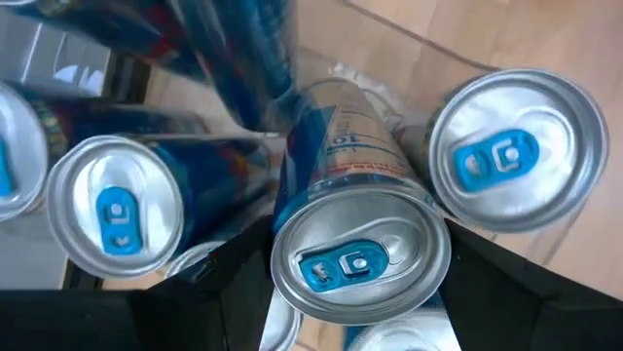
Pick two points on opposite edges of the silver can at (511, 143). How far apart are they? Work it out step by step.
True size ≈ 4.7 cm
Edge pixels: (469, 82), (562, 217)
Size in pixels = √((562 - 469)² + (217 - 82)²) = 164 px
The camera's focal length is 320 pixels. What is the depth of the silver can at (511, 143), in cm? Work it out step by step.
Distance = focal length × true size / size in pixels = 320 × 4.7 / 164 = 9.2 cm
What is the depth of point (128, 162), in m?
0.094
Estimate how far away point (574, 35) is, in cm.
20.3
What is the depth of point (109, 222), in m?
0.098
